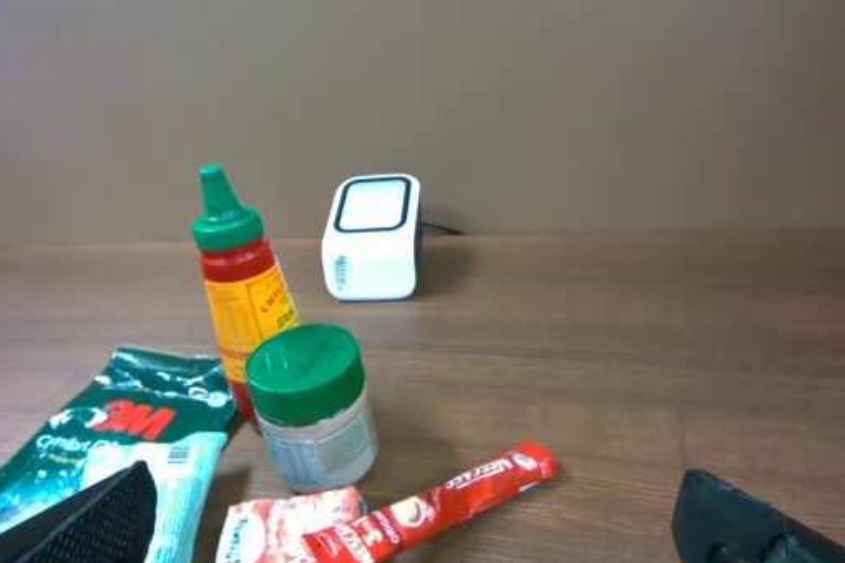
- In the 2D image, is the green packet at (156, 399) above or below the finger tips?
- In the 2D image, the green packet at (156, 399) is above the finger tips.
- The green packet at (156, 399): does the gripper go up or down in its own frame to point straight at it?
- You'd move down.
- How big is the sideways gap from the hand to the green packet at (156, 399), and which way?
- From here, 7.7in left.
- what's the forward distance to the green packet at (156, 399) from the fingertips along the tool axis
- Around 10.3in to go.
